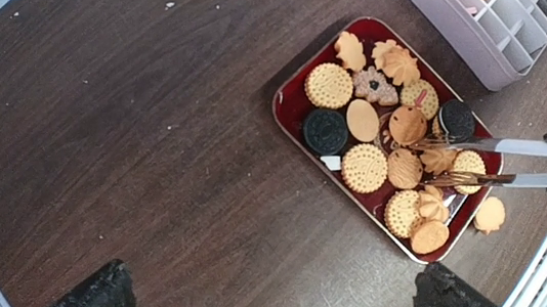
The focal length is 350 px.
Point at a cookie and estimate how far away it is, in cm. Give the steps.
Pixel: (328, 85)
Edges: (304, 85), (352, 85)
Apparent size = 352 - 304 = 48 px
Actual size ≈ 5.0 cm
Depth = focal length × actual size / apparent size = 350 × 5.0 / 48 = 36.5 cm
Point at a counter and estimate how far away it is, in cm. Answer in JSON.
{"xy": [140, 107], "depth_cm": 33.4}
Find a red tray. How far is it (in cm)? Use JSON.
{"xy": [291, 102], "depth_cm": 34.3}
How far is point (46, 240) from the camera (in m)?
0.286
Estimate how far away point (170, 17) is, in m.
0.365
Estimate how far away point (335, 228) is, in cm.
31.6
